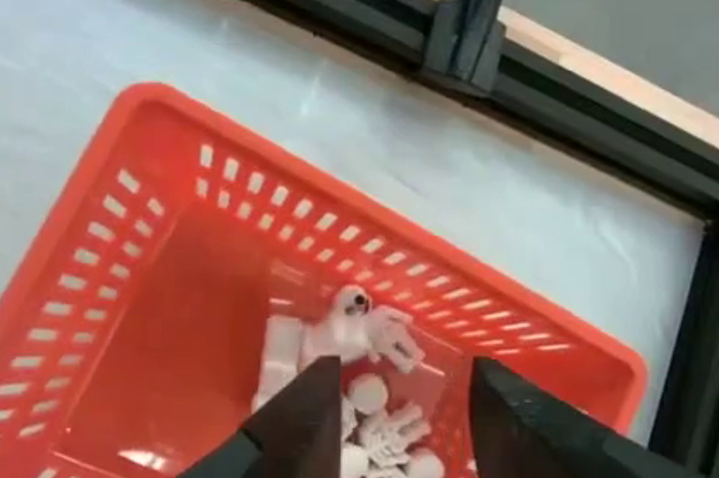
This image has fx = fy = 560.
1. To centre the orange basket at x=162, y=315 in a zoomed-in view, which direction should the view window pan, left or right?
Left
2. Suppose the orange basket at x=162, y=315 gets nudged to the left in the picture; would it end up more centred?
No
